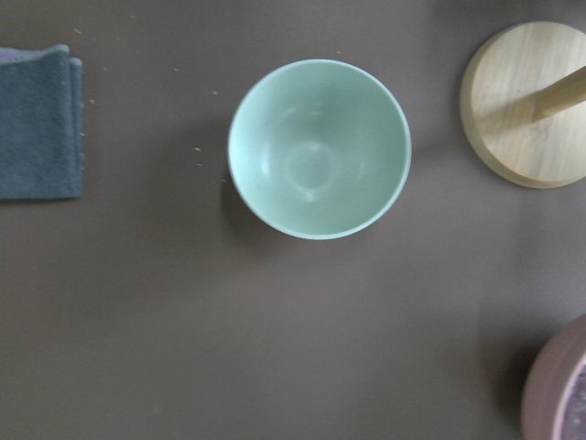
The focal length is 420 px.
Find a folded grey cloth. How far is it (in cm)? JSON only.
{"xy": [37, 124], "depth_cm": 34.5}
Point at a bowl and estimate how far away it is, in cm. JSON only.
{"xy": [319, 147], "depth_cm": 36.0}
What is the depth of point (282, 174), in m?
0.356
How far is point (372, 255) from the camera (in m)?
0.366
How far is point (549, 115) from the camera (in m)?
0.368
